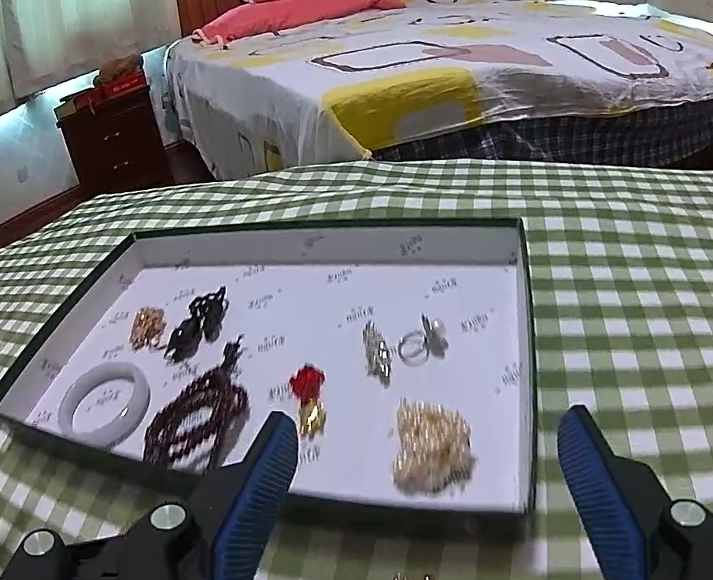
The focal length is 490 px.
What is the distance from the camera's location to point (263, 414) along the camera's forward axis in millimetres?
256

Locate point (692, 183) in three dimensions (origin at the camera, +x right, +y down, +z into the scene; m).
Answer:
(0.367, -0.122, 0.430)

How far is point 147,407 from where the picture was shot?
273mm

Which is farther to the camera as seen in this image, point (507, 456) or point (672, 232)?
point (672, 232)

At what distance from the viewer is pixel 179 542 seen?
0.235 ft

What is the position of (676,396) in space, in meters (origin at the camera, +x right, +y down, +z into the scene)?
(0.168, 0.057, 0.210)

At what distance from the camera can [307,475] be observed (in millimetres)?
220

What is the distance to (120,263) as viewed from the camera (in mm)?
387

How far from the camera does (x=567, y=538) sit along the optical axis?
16.8 cm

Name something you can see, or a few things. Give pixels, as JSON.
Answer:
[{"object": "shallow white-lined tray", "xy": [519, 325]}, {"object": "white bangle", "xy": [105, 398]}]

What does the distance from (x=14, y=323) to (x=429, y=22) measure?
1.299m

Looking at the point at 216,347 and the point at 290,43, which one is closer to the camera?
the point at 216,347

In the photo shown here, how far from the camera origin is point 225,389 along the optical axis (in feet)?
0.845

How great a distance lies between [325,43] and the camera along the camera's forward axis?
1.024 meters

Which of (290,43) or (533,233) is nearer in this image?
(533,233)

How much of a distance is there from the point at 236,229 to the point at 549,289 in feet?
0.784

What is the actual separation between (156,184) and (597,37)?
6.404 feet

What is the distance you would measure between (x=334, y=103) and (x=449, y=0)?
6.903 ft
